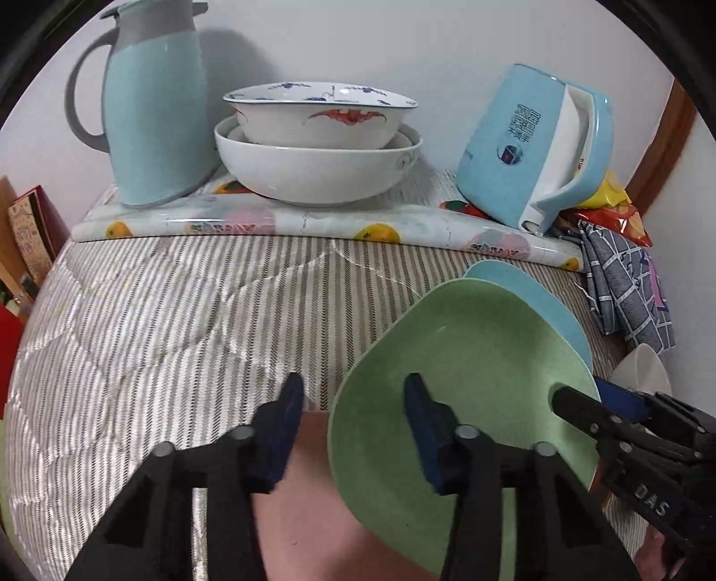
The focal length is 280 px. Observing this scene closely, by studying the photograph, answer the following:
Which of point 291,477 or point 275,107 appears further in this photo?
point 275,107

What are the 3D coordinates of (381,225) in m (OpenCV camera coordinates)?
(0.022, -0.069, 0.214)

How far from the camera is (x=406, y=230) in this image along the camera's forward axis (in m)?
0.22

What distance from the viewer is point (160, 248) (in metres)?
0.20

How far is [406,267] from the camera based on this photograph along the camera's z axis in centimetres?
22.1

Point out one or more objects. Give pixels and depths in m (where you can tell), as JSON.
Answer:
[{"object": "light blue thermos jug", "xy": [152, 103]}, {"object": "blue kettle", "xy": [533, 148], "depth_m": 0.199}, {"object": "blue plate", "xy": [533, 295], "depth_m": 0.201}, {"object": "fruit-print mat", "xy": [313, 224], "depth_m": 0.208}, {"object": "green plate", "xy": [466, 385], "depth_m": 0.133}, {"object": "pink plate", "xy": [313, 528], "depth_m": 0.109}]

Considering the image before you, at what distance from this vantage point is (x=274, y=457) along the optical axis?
71 millimetres

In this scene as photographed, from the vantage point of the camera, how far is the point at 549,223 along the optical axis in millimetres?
268

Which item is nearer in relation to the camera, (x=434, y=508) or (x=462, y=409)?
(x=434, y=508)

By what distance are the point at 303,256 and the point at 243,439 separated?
161 mm

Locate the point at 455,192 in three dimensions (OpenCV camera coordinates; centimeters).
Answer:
(13.0, -15.1, 31.1)

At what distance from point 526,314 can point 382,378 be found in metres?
0.09

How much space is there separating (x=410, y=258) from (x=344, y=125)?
4.78 inches

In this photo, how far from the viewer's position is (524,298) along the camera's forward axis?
20.4 centimetres

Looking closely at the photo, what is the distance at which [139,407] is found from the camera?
12.7 centimetres

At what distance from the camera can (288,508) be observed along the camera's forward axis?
0.11m

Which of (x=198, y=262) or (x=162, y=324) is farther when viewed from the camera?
(x=198, y=262)

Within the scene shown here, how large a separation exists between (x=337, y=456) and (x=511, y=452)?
0.06 m
